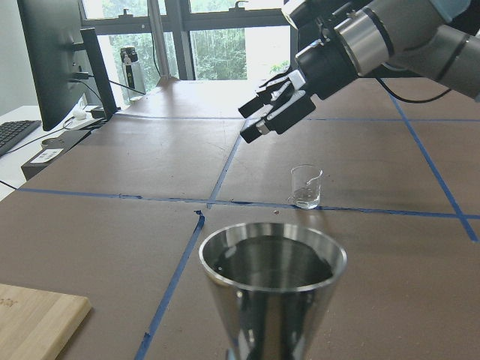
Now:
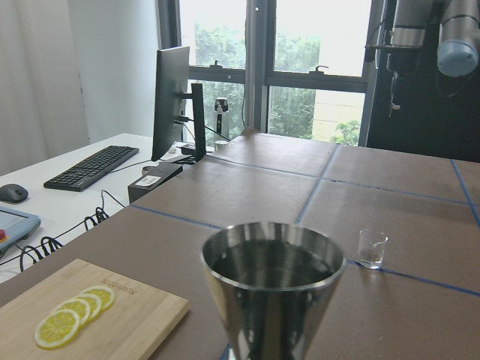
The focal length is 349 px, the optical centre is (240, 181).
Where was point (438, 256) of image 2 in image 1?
[378, 181]
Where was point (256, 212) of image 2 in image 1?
[175, 170]
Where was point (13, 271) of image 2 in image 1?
out of view
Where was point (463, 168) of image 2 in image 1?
[392, 85]
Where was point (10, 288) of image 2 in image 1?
out of view
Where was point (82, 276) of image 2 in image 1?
out of view
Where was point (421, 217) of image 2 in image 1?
[356, 142]
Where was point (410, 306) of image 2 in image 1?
[355, 243]
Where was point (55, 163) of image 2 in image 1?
out of view
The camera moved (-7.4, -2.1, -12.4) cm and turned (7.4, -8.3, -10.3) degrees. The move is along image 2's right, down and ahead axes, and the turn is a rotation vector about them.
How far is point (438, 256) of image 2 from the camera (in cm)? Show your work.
Same point in image 1: (378, 181)
Lens distortion: small
With the camera's turn undone = (378, 181) rotated by (-7.4, 8.3, 10.3) degrees = (436, 260)
Shift in y = 260 − 256 = 4 px, too small to triangulate
Estimated depth ≈ 76.1 cm
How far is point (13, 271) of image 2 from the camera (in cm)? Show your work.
Same point in image 1: out of view, so can't triangulate
Estimated depth ≈ 76.0 cm
